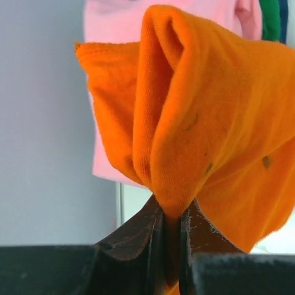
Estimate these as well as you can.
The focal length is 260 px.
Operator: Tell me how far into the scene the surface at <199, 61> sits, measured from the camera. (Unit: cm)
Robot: 9.5 centimetres.
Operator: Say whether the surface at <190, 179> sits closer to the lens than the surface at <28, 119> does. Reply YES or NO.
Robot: YES.
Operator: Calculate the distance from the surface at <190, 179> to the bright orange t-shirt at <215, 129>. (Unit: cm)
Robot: 2.3 centimetres.
